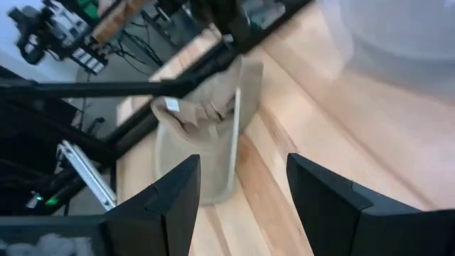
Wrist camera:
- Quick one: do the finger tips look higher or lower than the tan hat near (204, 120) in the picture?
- Lower.
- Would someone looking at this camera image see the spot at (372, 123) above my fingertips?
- Yes.
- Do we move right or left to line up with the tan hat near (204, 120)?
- Left.
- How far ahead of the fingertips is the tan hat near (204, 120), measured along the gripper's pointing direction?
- 10 inches.
